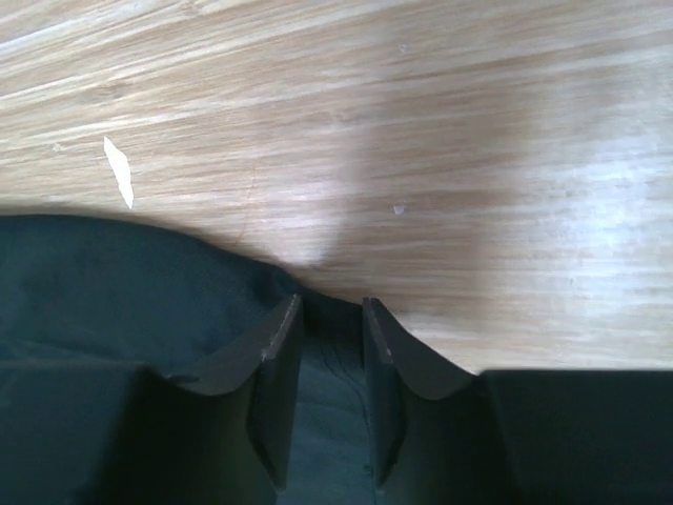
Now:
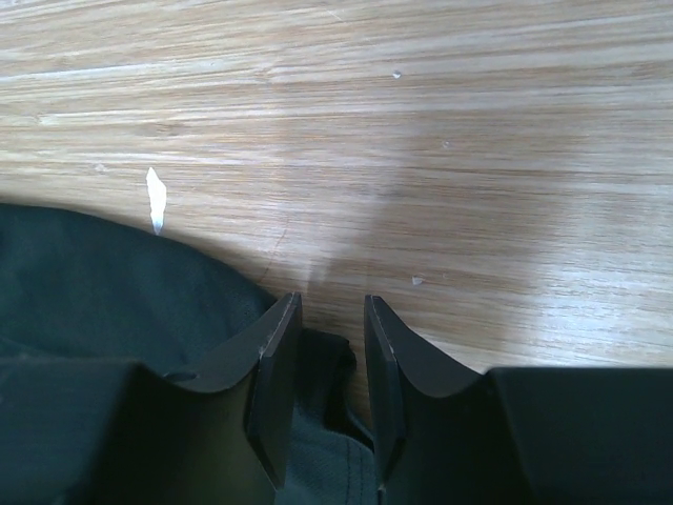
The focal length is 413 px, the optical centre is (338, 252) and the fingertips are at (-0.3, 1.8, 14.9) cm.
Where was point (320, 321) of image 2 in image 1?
[307, 268]
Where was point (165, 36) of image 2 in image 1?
out of view
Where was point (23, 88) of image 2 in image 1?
out of view
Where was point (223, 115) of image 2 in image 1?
[162, 63]
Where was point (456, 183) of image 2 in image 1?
[423, 92]
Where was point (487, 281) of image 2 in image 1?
[472, 197]
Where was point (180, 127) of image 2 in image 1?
[122, 87]
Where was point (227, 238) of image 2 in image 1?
[198, 198]
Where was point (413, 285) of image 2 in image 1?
[396, 215]
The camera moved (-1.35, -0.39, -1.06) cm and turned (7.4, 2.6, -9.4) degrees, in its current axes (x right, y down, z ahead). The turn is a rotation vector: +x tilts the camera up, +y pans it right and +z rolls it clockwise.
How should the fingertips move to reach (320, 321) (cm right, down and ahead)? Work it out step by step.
In image 1: (307, 268)
Lens distortion: small
Corrected for the turn = (307, 268) rotated by (-7.4, -2.6, 9.4) degrees = (281, 315)
Parallax in x = 281 - 320 = -39 px
Pixels from centre = 281 - 338 = -57 px
Depth = (focal length * move right - pixels from centre * move ahead) / parallax = (413 * (-1.35) - (-57) * (-1.06)) / (-39) = (-557.55 - 60.42) / (-39) = -617.97 / (-39) = 15.8 cm
Right of the camera = (x - centre x) * depth / focal length = (320 - 338) * 15.8 / 413 = -0.7 cm
Down from the camera = (y - centre y) * depth / focal length = (321 - 252) * 15.8 / 413 = 2.6 cm
From the fingertips = (right, down, depth) - fingertips = (-0.7, 2.6, 15.8) - (-0.3, 1.8, 14.9) = (-0.4, 0.8, 0.9) cm
Between the fingers? maybe
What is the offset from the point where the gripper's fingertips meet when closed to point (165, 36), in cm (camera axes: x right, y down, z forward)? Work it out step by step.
In image 1: out of view, so can't triangulate
Depth: about 15.6 cm
Right of the camera: about -6.6 cm
Down from the camera: about -8.3 cm
From the fingertips = (right, down, depth) - fingertips = (-6.6, -8.3, 15.6) - (-0.3, 1.8, 14.9) = (-6.3, -10.1, 0.7) cm
Between the fingers? no
